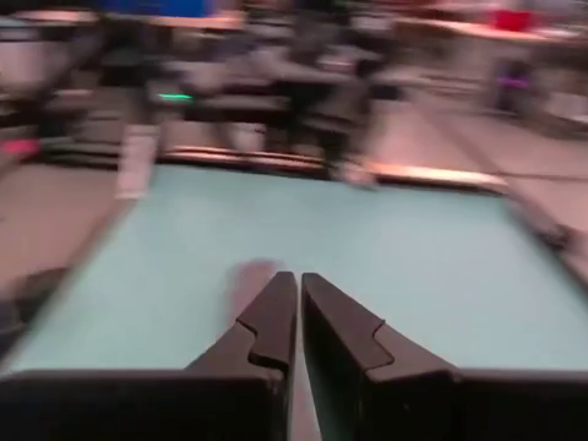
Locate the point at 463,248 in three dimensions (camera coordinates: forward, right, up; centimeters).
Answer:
(66.8, 27.3, -4.5)

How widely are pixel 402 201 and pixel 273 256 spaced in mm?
321

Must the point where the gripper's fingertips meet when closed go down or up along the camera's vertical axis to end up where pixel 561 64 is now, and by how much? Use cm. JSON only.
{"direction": "up", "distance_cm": 124.8}

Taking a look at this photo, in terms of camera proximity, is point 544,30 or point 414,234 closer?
point 414,234

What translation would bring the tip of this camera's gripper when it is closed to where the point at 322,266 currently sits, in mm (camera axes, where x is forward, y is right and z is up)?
(489, 42, -50)

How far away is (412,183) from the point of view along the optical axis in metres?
0.863

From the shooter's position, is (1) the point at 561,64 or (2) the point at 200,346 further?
(1) the point at 561,64

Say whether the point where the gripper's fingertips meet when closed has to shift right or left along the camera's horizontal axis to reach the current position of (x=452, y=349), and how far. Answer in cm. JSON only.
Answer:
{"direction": "right", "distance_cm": 18.2}

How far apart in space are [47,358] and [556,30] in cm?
396.2

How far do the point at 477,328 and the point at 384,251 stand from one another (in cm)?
18.1

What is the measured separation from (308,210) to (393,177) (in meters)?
0.229

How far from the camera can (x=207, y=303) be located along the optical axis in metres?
0.506

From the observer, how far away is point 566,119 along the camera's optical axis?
339.1 centimetres

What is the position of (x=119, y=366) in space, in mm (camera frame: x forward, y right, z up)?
(404, -187, -157)

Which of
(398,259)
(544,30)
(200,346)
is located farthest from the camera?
(544,30)

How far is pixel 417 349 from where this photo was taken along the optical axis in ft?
0.220

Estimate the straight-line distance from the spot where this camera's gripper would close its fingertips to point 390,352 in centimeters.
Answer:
4.8

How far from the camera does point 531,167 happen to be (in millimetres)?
2871

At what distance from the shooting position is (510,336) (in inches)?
19.72

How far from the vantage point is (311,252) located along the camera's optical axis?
0.624 meters

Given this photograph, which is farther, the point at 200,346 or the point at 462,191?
the point at 462,191

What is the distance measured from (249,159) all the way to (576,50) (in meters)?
3.489

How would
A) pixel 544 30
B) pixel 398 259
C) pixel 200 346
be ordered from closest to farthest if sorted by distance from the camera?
1. pixel 200 346
2. pixel 398 259
3. pixel 544 30

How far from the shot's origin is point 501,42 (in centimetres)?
336.9

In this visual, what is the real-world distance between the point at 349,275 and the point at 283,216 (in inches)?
7.34

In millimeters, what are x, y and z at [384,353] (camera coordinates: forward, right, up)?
(64, 14, -21)

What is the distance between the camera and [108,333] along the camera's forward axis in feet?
1.452
